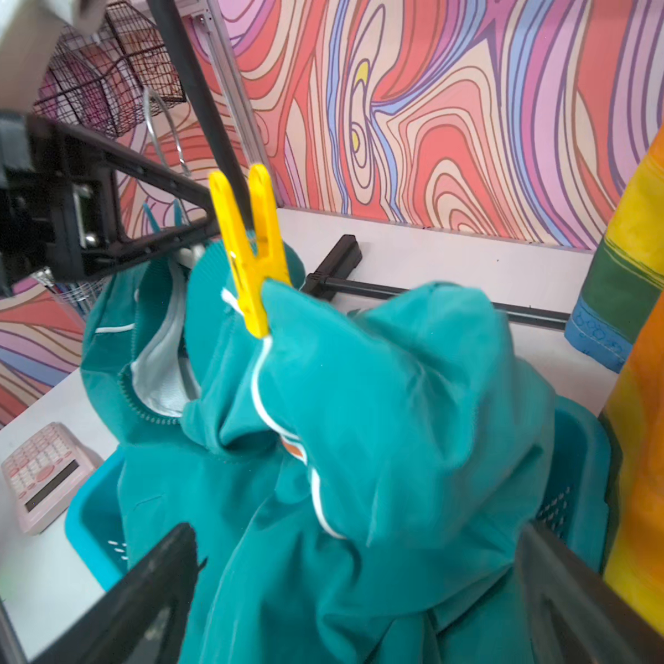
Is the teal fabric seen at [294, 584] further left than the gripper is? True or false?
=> True
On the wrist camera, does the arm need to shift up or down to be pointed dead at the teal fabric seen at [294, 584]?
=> Down
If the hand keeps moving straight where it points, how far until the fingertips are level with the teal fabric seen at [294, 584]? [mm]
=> Approx. 25 millimeters
